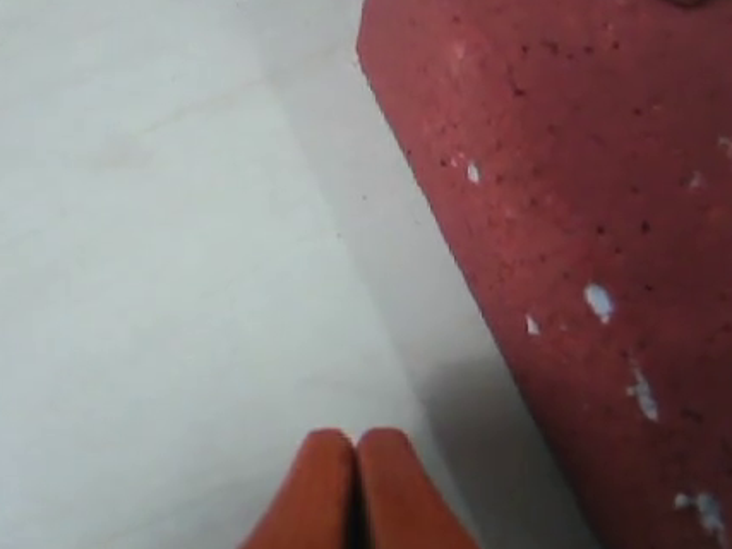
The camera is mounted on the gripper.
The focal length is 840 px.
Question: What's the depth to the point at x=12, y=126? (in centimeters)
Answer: It's about 15.7 cm away.

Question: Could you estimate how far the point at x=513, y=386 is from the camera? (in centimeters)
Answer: The point at x=513, y=386 sits about 15.8 cm away.

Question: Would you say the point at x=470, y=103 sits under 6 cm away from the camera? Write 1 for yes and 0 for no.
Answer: 0

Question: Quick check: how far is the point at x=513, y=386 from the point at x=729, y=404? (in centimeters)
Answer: ~5.0 cm

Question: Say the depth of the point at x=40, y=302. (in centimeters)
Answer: Maybe 14.9 cm.

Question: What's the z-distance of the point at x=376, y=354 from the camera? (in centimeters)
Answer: Close to 15.6 cm.

